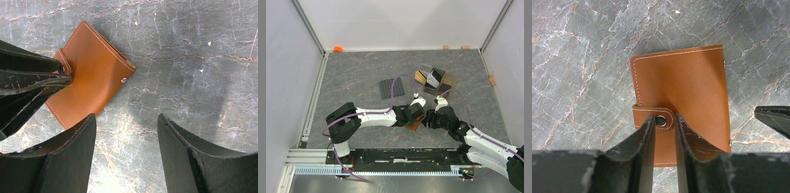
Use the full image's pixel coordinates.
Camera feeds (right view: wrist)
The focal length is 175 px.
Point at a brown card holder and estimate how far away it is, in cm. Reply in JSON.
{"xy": [687, 80], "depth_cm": 14.4}
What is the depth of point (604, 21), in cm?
15.2
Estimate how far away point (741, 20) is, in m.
0.145
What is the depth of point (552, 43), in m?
0.159
